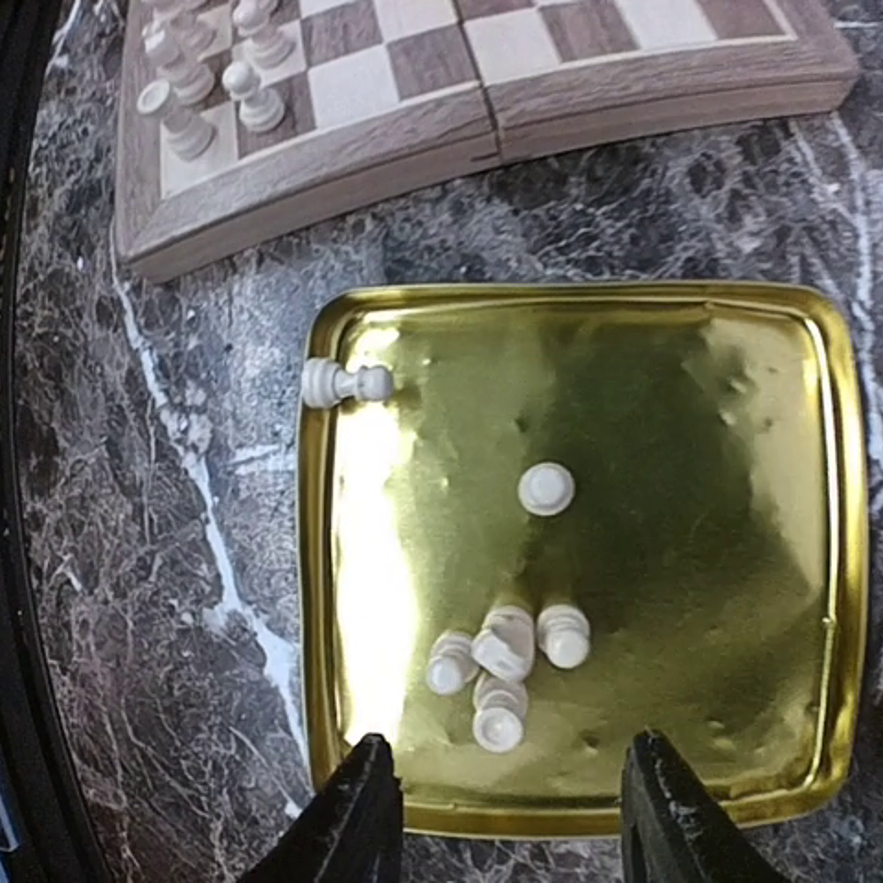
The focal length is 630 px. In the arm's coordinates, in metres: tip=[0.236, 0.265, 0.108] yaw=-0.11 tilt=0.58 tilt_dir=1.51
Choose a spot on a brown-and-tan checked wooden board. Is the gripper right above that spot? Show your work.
Brown-and-tan checked wooden board: pixel (409, 92)
Where the gripper would land: (521, 679)
Offset right in the picture ~ -0.036 m
Offset up in the picture ~ 0.182 m
Picture right, in the arm's axes = (cos(yaw), sin(yaw)) = (cos(-0.11), sin(-0.11)) = (0.994, -0.110)
Picture up, in the arm's axes = (-sin(yaw), cos(yaw)) = (0.110, 0.994)
Move = offset right * picture right + offset up * picture up = -0.036 * (0.994, -0.110) + 0.182 * (0.110, 0.994) = (-0.016, 0.185) m
Goal = tip + move = (0.236, 0.265) + (-0.016, 0.185) = (0.220, 0.450) m
Distance to move = sqrt((-0.016)**2 + 0.185**2) = 0.186 m
Lined up (within 0.02 m)? 0.186 >= 0.02, so no
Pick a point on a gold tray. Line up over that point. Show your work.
Gold tray: pixel (699, 409)
Where the gripper would land: (521, 679)
Offset right in the picture ~ 0.056 m
Offset up in the picture ~ 0.075 m
Picture right, in the arm's axes = (cos(yaw), sin(yaw)) = (cos(-0.11), sin(-0.11)) = (0.994, -0.110)
Picture up, in the arm's axes = (-sin(yaw), cos(yaw)) = (0.110, 0.994)
Move = offset right * picture right + offset up * picture up = 0.056 * (0.994, -0.110) + 0.075 * (0.110, 0.994) = (0.064, 0.068) m
Goal = tip + move = (0.236, 0.265) + (0.064, 0.068) = (0.300, 0.333) m
Distance to move = sqrt(0.064**2 + 0.068**2) = 0.093 m
Lined up to begin with (within 0.02 m)? 0.093 >= 0.02, so no
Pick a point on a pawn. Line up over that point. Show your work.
Pawn: pixel (262, 109)
Where the gripper would land: (521, 679)
Offset right in the picture ~ -0.087 m
Offset up in the picture ~ 0.177 m
Picture right, in the arm's axes = (cos(yaw), sin(yaw)) = (cos(-0.11), sin(-0.11)) = (0.994, -0.110)
Picture up, in the arm's axes = (-sin(yaw), cos(yaw)) = (0.110, 0.994)
Move = offset right * picture right + offset up * picture up = -0.087 * (0.994, -0.110) + 0.177 * (0.110, 0.994) = (-0.067, 0.186) m
Goal = tip + move = (0.236, 0.265) + (-0.067, 0.186) = (0.169, 0.451) m
Distance to move = sqrt((-0.067)**2 + 0.186**2) = 0.198 m
Lined up to begin with (within 0.02 m)? 0.198 >= 0.02, so no
